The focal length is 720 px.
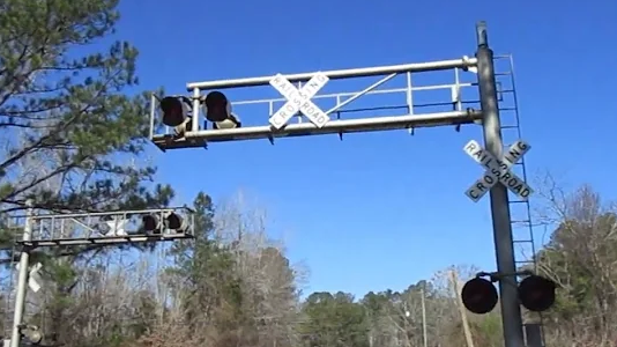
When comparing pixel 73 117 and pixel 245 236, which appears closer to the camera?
pixel 73 117

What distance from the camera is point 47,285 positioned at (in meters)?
46.1

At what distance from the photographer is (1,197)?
22.3m

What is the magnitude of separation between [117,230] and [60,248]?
457 cm

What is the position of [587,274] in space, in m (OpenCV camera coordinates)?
(13.12, 4.76, 33.82)

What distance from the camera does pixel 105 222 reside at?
69.3ft

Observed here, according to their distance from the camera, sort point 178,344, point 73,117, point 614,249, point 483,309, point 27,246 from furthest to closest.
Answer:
1. point 178,344
2. point 614,249
3. point 73,117
4. point 27,246
5. point 483,309

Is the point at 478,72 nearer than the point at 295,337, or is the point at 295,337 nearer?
the point at 478,72

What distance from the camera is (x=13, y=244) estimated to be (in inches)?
878

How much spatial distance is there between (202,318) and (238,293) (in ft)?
12.9

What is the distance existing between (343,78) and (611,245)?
29.2 meters

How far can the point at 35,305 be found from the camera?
54.8 meters

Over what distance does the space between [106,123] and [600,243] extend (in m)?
23.7

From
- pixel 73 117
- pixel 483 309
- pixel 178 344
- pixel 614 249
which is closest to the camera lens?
pixel 483 309

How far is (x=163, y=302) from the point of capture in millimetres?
66251

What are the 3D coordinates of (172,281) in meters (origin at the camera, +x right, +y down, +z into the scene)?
(-12.81, 10.19, 67.39)

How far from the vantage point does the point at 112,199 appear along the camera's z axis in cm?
2478

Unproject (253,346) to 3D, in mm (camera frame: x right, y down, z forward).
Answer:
(-5129, 16128, 66769)

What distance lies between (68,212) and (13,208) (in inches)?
69.3

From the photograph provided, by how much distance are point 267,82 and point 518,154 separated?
11.1ft

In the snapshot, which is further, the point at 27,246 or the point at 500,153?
the point at 27,246

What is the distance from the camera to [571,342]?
2526 cm

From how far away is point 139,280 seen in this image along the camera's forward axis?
65.4m
